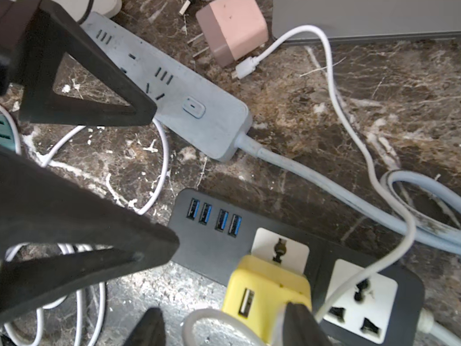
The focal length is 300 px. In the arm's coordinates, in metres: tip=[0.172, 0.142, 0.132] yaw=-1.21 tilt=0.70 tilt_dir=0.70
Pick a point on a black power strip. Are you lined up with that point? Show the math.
Black power strip: pixel (219, 230)
Spot straight below the gripper: (255, 285)
Error right in the image ≈ -0.032 m
Error up in the image ≈ 0.022 m
Image right, in the arm's axes = (cos(yaw), sin(yaw)) = (cos(-1.21), sin(-1.21)) = (0.353, -0.936)
Image up, in the arm's axes = (-sin(yaw), cos(yaw)) = (0.936, 0.353)
Move = error right × image right + error up × image up = -0.032 × (0.353, -0.936) + 0.022 × (0.936, 0.353) = (0.009, 0.038) m
Target = tip + move = (0.172, 0.142) + (0.009, 0.038) = (0.181, 0.180) m
Length of the move = √(0.009² + 0.038²) = 0.039 m
Lined up (within 0.02 m)? 0.039 ≥ 0.02, so no
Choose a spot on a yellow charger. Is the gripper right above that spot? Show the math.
Yellow charger: pixel (263, 285)
Spot straight below the gripper: (255, 285)
Error right in the image ≈ 0.004 m
Error up in the image ≈ 0.001 m
Image right, in the arm's axes = (cos(yaw), sin(yaw)) = (cos(-1.21), sin(-1.21)) = (0.353, -0.936)
Image up, in the arm's axes = (-sin(yaw), cos(yaw)) = (0.936, 0.353)
Move = error right × image right + error up × image up = 0.004 × (0.353, -0.936) + 0.001 × (0.936, 0.353) = (0.002, -0.003) m
Target = tip + move = (0.172, 0.142) + (0.002, -0.003) = (0.174, 0.139) m
Length of the move = √(0.002² + (-0.003)²) = 0.004 m
Lined up (within 0.02 m)? 0.004 < 0.02, so yes
